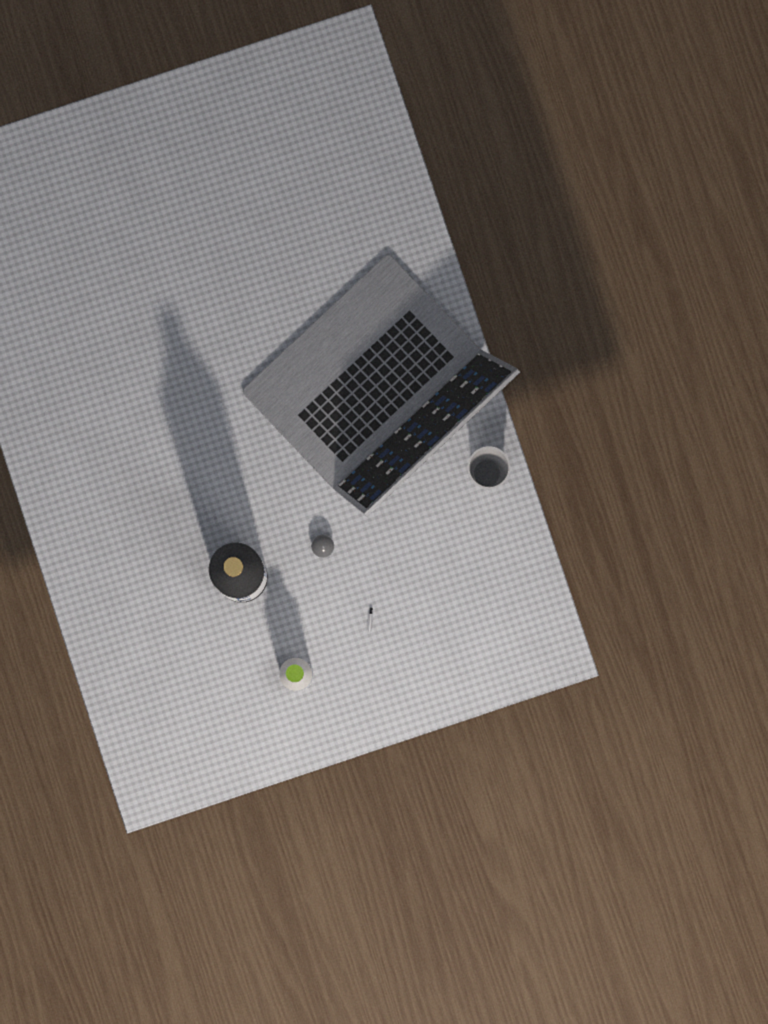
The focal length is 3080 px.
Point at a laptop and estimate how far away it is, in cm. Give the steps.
Location: (376, 385)
Edge pixels: (301, 455), (448, 317)
Size in the image = √((448 - 301)² + (455 - 317)²) = 202 px
Real size ≈ 34.6 cm
Distance = focal length × real size / size in the image = 3080 × 34.6 / 202 = 527.6 cm
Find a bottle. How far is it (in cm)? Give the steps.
Location: (238, 572)
Edge pixels: (220, 591), (256, 554)
Size in the image = √((256 - 220)² + (591 - 554)²) = 52 px
Real size ≈ 8.4 cm
Distance = focal length × real size / size in the image = 3080 × 8.4 / 52 = 497.5 cm
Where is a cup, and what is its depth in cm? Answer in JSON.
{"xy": [488, 467], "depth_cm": 527.1}
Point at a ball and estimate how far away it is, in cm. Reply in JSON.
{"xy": [322, 546], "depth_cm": 522.5}
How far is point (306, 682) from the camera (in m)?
5.132
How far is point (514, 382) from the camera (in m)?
5.963
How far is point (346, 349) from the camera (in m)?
5.278
